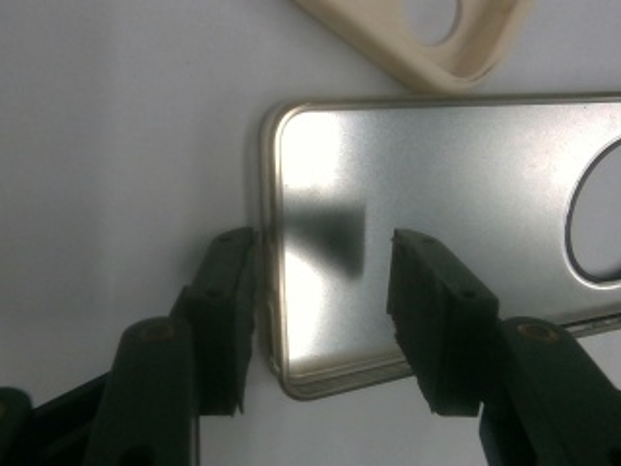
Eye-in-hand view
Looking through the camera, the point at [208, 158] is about 10.1 centimetres away.
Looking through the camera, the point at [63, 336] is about 10.0 centimetres away.
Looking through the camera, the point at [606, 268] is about 16.6 centimetres away.
